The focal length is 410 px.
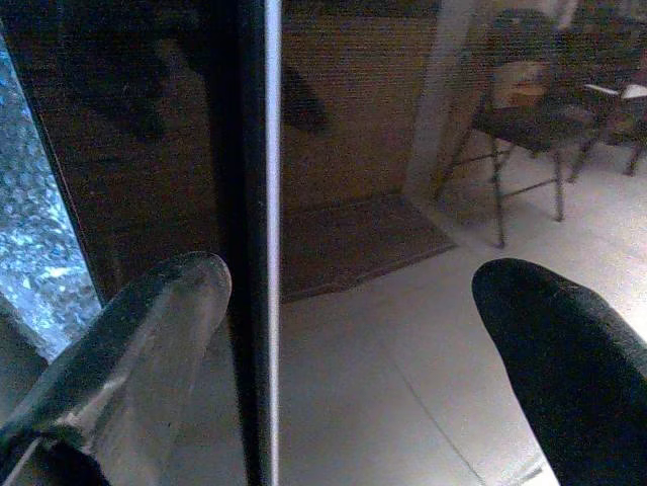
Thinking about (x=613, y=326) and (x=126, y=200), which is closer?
(x=613, y=326)

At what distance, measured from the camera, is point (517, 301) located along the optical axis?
0.278ft

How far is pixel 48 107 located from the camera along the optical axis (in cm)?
11.4

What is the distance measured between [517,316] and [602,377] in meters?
0.021

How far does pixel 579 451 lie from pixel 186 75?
0.127 meters

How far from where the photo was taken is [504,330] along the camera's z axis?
0.289ft

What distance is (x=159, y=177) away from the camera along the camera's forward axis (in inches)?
5.36

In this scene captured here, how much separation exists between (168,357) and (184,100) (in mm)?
83

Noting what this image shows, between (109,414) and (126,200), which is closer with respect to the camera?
(109,414)

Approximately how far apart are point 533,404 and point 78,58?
0.136 metres

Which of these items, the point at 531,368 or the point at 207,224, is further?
the point at 207,224

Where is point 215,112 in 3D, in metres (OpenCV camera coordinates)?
(-0.034, -0.038, 0.128)

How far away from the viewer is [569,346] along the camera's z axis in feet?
0.227

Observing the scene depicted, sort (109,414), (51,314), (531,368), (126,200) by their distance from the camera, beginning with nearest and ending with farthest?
1. (109,414)
2. (531,368)
3. (126,200)
4. (51,314)

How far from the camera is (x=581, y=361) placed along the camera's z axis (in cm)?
6.7

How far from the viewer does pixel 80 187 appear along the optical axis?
13.2 cm

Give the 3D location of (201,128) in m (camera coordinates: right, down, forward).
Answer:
(-0.039, -0.034, 0.130)

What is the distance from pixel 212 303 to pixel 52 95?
7.5 cm

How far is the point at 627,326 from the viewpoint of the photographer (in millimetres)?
67

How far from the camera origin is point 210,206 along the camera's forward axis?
14.8 centimetres

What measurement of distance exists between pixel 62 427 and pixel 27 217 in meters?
0.158

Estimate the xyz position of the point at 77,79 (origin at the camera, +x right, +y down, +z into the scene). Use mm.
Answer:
(-67, -42, 111)

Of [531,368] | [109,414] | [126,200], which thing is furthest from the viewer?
[126,200]
